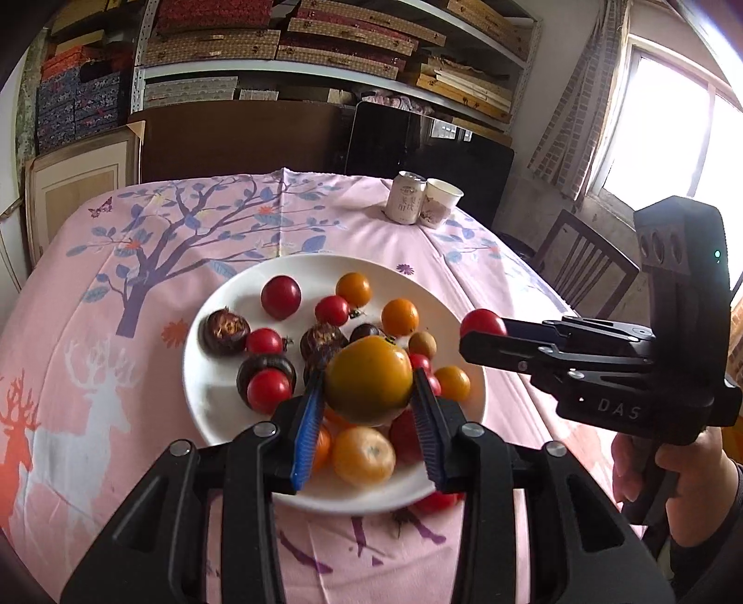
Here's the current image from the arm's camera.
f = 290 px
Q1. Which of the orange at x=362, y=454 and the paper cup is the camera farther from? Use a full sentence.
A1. For the orange at x=362, y=454 versus the paper cup, the deeper object is the paper cup.

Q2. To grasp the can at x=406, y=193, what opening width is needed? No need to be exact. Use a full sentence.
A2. The real-world width of the can at x=406, y=193 is close to 6 centimeters.

